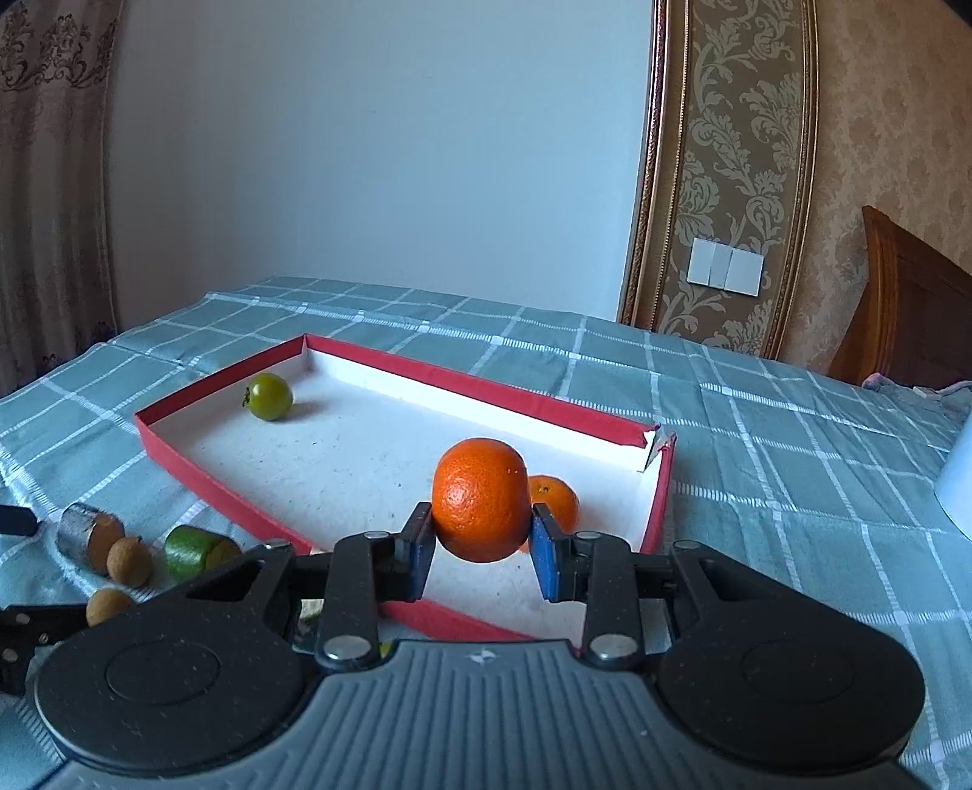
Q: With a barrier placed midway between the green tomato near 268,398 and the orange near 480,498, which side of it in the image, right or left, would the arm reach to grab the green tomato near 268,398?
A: left
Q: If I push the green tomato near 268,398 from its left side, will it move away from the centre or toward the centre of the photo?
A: toward the centre
